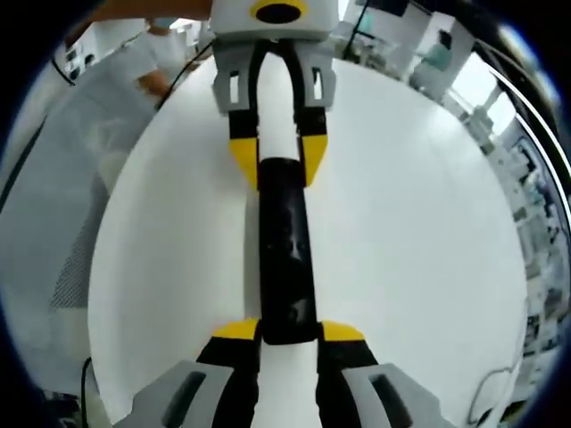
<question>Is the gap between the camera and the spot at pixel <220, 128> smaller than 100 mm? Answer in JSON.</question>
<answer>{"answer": false}</answer>
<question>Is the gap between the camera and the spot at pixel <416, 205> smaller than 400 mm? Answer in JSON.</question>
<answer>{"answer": true}</answer>
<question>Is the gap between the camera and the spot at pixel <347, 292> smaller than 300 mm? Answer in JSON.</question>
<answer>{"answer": true}</answer>
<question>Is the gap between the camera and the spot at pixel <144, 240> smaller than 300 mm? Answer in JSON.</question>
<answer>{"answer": true}</answer>
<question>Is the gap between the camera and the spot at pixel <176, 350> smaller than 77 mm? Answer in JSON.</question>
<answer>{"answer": false}</answer>
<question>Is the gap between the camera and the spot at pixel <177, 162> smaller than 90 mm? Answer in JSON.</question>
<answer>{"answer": false}</answer>
